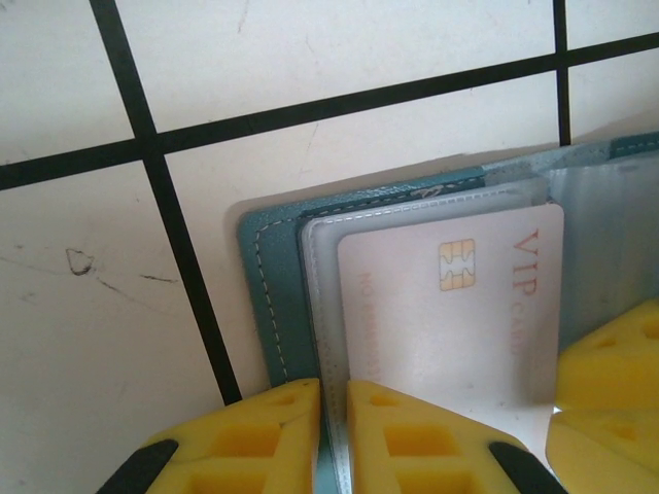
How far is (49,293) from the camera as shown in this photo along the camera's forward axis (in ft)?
0.25

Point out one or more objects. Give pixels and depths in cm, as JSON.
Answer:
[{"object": "pinkish-white credit card", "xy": [454, 330], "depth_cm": 9.6}]

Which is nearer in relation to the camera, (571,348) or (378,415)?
(378,415)

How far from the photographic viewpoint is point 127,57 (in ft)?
0.23

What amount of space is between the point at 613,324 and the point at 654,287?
0.98 inches

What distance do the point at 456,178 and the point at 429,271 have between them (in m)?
0.02

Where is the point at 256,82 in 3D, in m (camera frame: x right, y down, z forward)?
(-0.014, -0.033, 0.079)

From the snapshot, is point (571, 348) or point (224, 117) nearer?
point (224, 117)

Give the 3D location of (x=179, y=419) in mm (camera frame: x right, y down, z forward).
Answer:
(-32, 37, 88)

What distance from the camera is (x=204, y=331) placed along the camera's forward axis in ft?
0.28

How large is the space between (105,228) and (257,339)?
0.125ft

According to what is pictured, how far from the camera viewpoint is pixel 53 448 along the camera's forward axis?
3.18 inches

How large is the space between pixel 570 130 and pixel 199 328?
0.346 ft

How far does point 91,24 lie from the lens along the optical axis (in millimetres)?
69

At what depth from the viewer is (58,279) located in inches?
2.95

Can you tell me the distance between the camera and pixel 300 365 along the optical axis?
9.2cm

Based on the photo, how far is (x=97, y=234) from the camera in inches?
2.97
